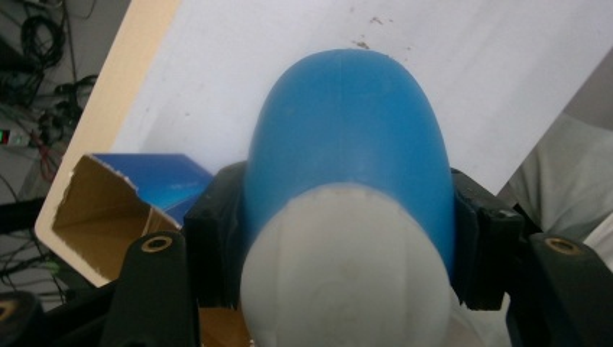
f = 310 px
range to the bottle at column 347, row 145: 7.3 centimetres
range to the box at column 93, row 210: 37.2 centimetres
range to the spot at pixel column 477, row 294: 7.8 centimetres
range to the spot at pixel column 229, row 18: 43.5 centimetres
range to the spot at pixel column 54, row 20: 145.1 centimetres
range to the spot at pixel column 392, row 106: 7.9 centimetres
